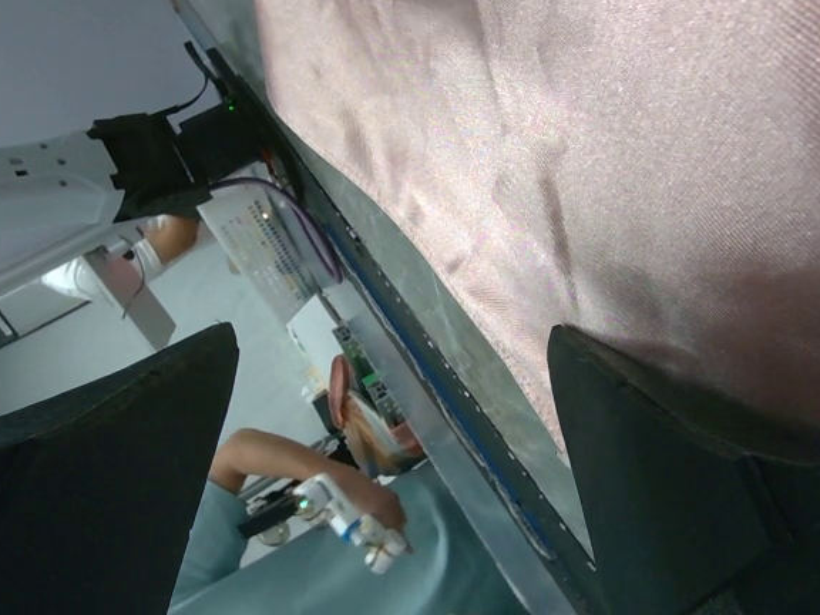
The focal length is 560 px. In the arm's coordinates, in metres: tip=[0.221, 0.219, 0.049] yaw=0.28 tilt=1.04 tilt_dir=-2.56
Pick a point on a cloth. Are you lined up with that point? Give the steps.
Cloth: at (597, 120)
Going straight down, the gripper lands at: (512, 269)
Offset right in the image ≈ 0.006 m
Offset up in the image ≈ 0.069 m
Image right, in the arm's axes = (cos(yaw), sin(yaw)) = (cos(0.28), sin(0.28)) = (0.961, 0.276)
Image up, in the arm's axes = (-sin(yaw), cos(yaw)) = (-0.276, 0.961)
Move = offset right × image right + offset up × image up = 0.006 × (0.961, 0.276) + 0.069 × (-0.276, 0.961) = (-0.013, 0.068) m
Target = tip + move = (0.221, 0.219) + (-0.013, 0.068) = (0.208, 0.287) m
Distance to move = √((-0.013)² + 0.068²) = 0.069 m
Lined up (within 0.02 m)? 0.069 ≥ 0.02, so no
